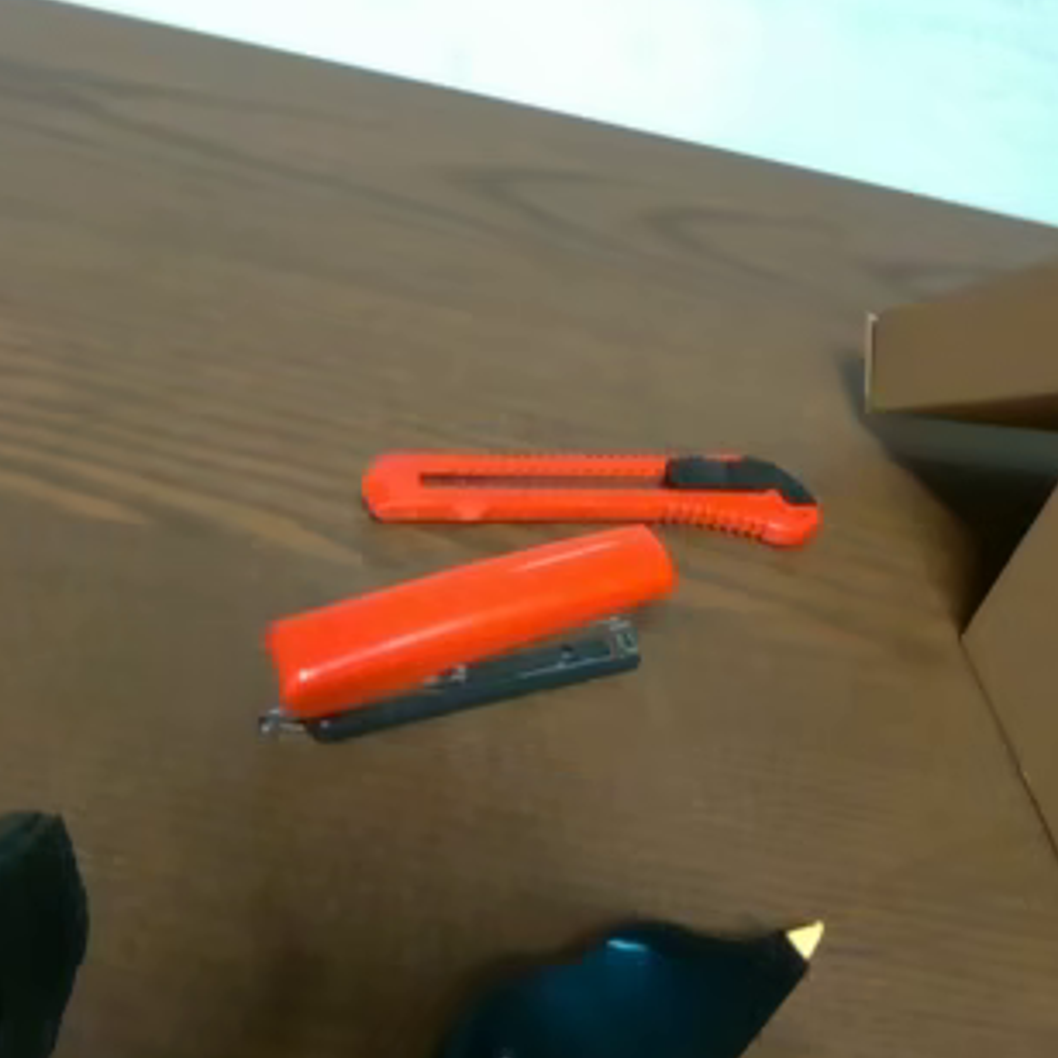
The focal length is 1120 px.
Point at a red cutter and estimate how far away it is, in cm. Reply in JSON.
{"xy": [725, 494], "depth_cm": 36.1}
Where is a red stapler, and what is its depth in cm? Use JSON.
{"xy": [418, 653], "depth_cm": 26.4}
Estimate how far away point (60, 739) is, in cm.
25.9
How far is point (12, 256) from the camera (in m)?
0.39
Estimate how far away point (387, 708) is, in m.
0.28
